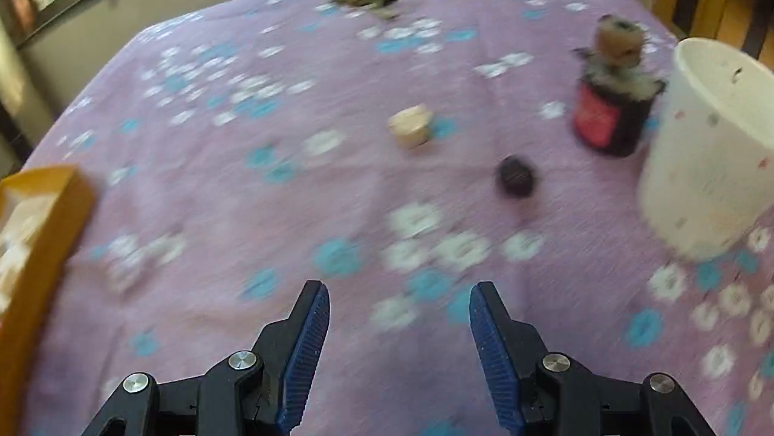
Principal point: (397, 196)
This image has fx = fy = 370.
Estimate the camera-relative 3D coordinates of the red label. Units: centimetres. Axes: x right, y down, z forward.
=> 14.1, -5.4, 21.0
